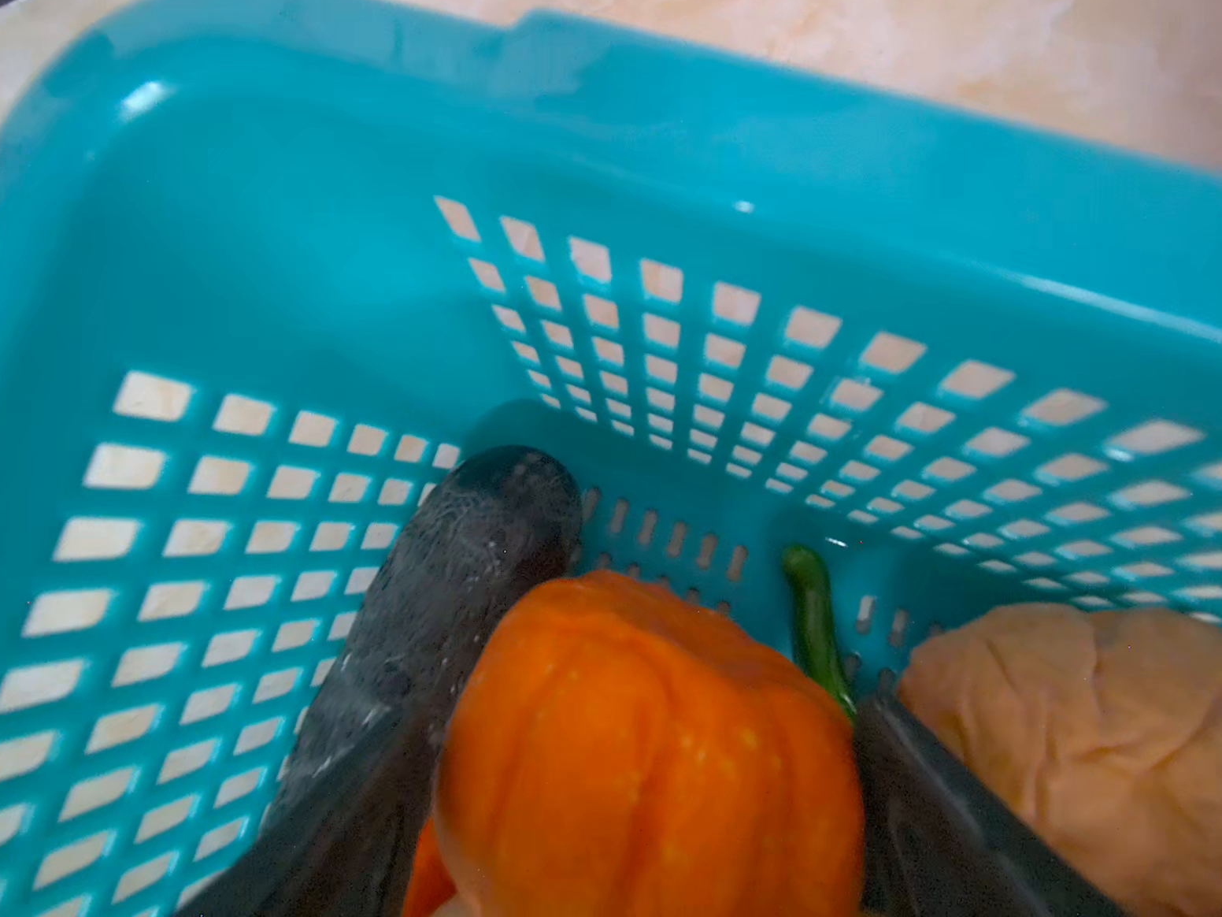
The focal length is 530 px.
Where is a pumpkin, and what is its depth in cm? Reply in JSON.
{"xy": [648, 784], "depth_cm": 7.2}
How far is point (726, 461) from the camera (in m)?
0.132
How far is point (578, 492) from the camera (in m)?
0.149
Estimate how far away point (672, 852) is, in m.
0.070
